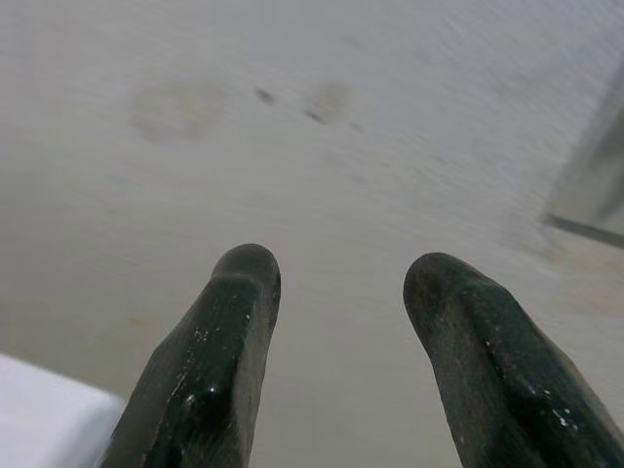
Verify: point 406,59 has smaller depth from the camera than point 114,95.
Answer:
yes
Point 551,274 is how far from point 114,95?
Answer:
Point 114,95 and point 551,274 are 31.1 cm apart.
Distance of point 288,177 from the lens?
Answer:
Point 288,177 appears at a camera distance of 26.7 cm.
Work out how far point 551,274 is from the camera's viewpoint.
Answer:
From the viewpoint of this photo, point 551,274 is 24.0 cm away.
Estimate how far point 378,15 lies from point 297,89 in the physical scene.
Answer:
Going straight from point 297,89 to point 378,15 covers 6.1 cm.
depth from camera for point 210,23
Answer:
Measured from the camera, point 210,23 is 24.3 cm away.
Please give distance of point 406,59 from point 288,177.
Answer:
The direct distance between point 406,59 and point 288,177 works out to 10.2 cm.
